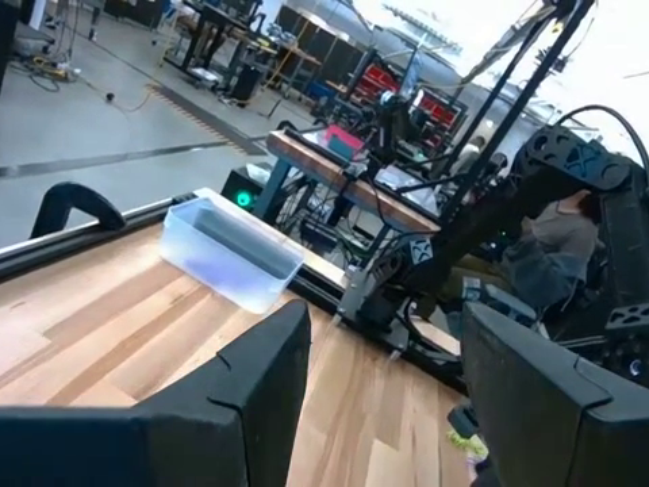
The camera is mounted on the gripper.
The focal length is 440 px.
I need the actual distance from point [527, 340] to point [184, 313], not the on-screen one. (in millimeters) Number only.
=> 500
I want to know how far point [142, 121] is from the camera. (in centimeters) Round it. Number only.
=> 382
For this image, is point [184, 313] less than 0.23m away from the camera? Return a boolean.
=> false
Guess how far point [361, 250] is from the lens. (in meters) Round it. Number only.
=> 2.98
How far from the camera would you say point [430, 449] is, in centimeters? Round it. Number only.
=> 53
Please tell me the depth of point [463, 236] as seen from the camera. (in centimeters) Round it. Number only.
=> 58
